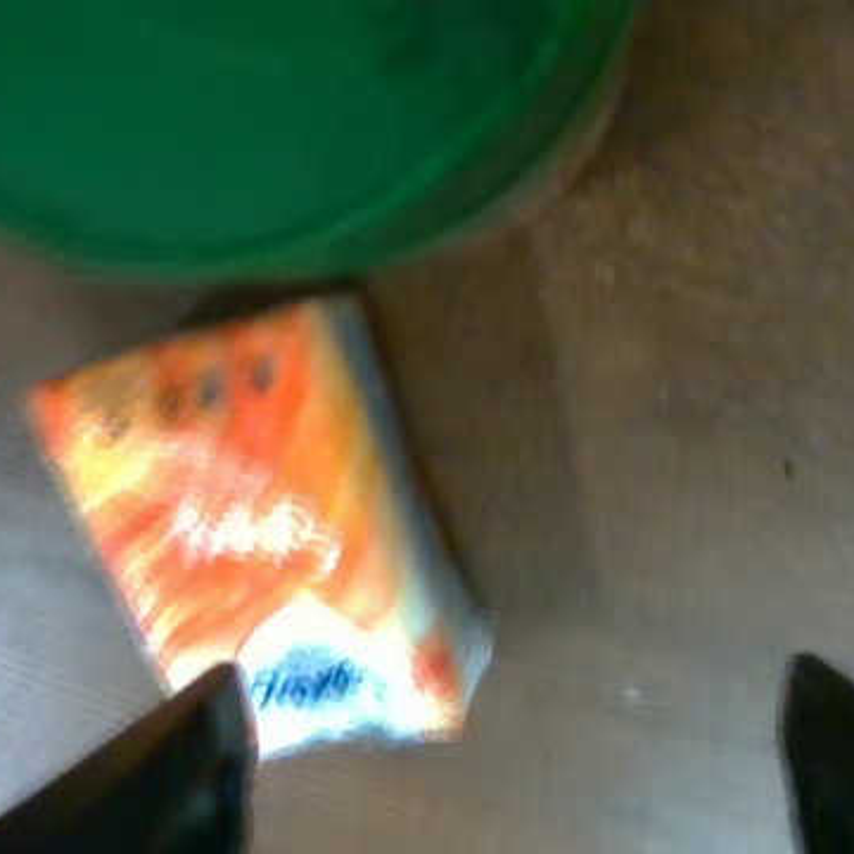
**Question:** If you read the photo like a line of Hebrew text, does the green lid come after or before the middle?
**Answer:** after

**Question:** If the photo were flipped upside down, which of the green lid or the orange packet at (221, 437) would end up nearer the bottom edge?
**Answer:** the green lid

